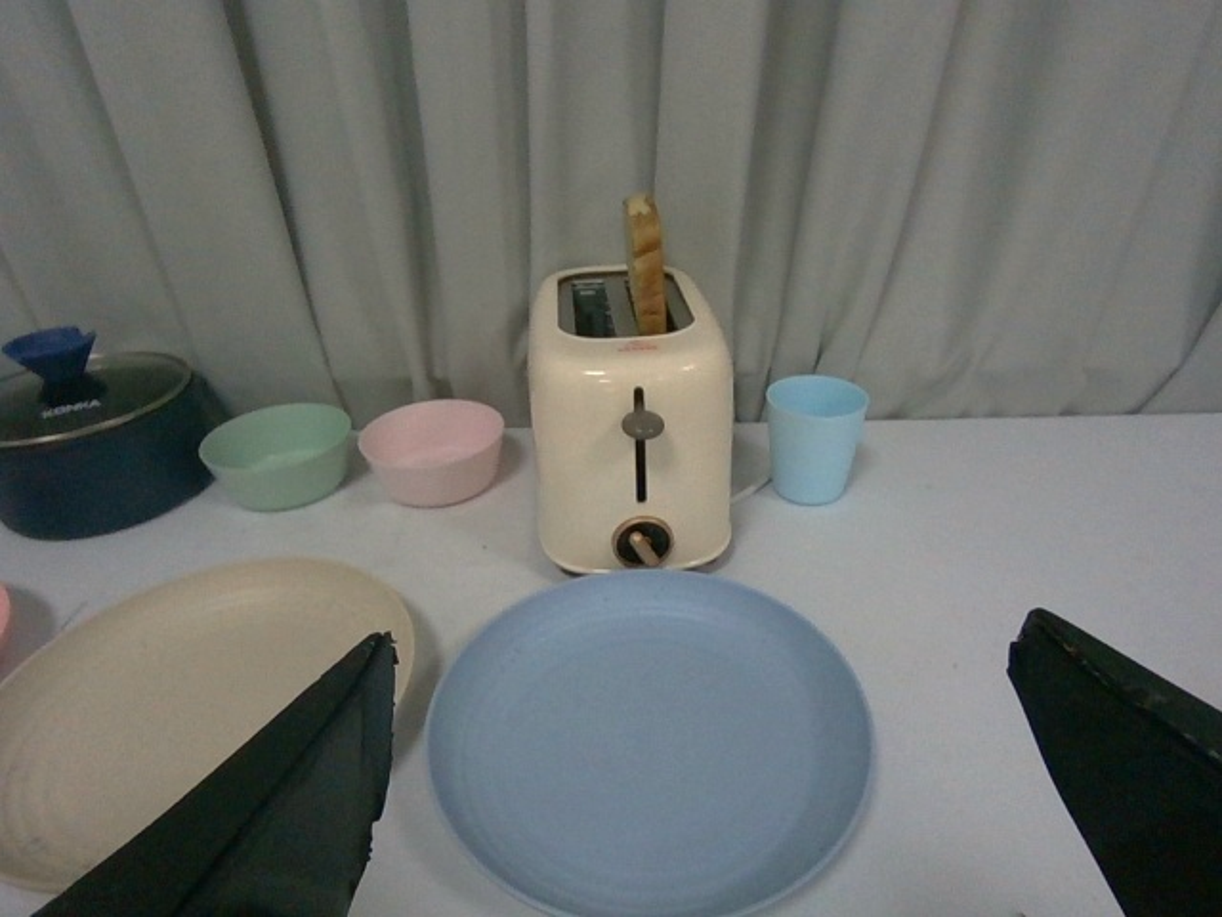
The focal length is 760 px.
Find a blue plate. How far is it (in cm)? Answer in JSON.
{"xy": [652, 740], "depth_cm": 39.5}
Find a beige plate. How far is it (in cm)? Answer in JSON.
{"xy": [172, 707], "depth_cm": 42.1}
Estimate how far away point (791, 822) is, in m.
0.349
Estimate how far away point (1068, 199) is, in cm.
58.4
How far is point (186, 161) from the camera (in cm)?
54.9
